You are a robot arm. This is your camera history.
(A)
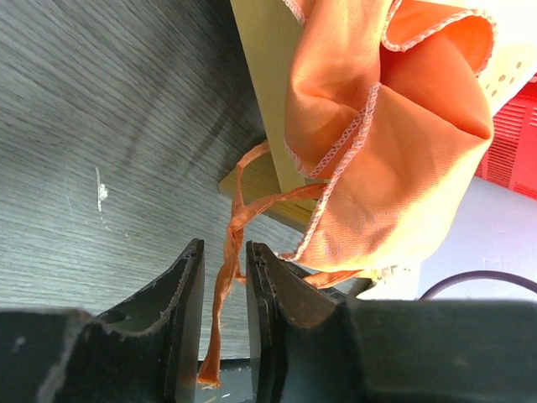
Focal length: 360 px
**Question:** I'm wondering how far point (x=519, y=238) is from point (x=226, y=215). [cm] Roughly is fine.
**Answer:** ~76 cm

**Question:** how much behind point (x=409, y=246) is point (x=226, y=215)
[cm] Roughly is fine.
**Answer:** The gap is 14 cm.

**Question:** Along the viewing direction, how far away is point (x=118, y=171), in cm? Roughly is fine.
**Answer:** The depth is 18 cm.

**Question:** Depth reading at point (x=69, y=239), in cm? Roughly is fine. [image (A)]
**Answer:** The depth is 17 cm.

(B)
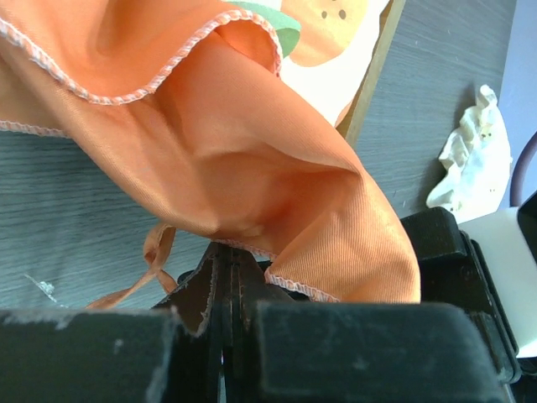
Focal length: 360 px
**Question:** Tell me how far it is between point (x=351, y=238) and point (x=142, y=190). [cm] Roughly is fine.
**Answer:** Close to 5 cm.

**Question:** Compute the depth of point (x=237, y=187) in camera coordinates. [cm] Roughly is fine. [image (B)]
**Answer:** 10 cm from the camera.

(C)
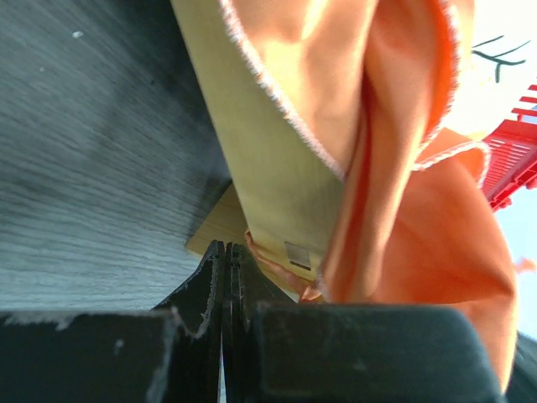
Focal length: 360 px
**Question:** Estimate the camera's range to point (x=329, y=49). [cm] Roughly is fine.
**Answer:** Roughly 9 cm from the viewpoint.

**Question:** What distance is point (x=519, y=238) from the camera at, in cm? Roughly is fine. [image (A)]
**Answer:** It's about 79 cm away.

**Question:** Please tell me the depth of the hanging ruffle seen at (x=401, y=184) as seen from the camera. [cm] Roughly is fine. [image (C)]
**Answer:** Depth: 10 cm.

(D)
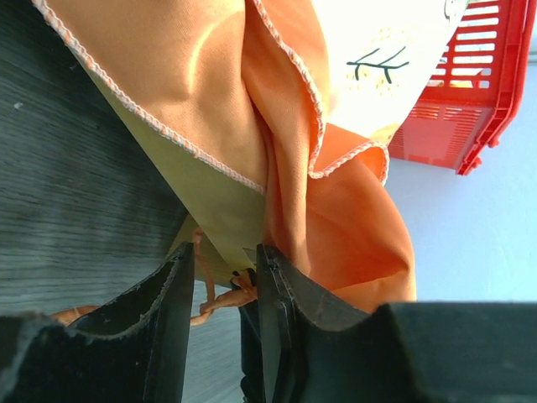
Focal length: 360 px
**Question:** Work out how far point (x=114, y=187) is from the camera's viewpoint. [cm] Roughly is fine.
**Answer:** 19 cm.

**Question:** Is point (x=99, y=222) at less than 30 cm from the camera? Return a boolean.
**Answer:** true

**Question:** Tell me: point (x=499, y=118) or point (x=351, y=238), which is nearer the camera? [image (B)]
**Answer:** Point (x=351, y=238) is closest.

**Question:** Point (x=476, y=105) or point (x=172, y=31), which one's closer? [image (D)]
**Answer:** Looks like point (x=172, y=31).

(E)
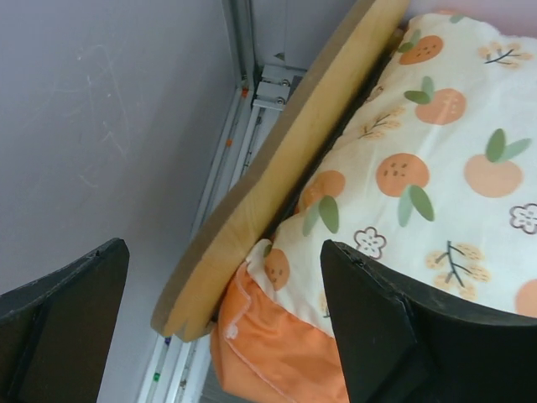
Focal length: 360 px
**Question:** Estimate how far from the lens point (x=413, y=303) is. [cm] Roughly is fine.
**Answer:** Close to 8 cm.

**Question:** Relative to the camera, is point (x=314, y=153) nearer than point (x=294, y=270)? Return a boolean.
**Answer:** false

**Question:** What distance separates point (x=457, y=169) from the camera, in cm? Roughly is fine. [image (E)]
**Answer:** I'd estimate 28 cm.

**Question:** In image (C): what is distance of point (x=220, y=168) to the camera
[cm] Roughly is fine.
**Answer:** Roughly 23 cm.

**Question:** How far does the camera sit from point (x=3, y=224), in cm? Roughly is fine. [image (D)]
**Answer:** Its depth is about 14 cm.

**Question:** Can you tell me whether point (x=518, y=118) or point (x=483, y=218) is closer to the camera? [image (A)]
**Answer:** Point (x=518, y=118).

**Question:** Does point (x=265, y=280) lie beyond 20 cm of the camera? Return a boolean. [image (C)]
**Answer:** false

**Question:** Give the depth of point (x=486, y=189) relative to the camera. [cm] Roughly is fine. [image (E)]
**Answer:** 27 cm.

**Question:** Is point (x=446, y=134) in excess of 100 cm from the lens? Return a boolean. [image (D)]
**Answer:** false

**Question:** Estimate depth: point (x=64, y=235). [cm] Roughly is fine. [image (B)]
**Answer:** Roughly 18 cm.

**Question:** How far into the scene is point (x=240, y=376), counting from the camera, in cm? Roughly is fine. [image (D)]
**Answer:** Depth: 40 cm.

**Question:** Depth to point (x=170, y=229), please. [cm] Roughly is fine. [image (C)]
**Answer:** 20 cm.

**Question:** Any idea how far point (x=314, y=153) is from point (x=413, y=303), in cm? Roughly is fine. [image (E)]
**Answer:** 26 cm

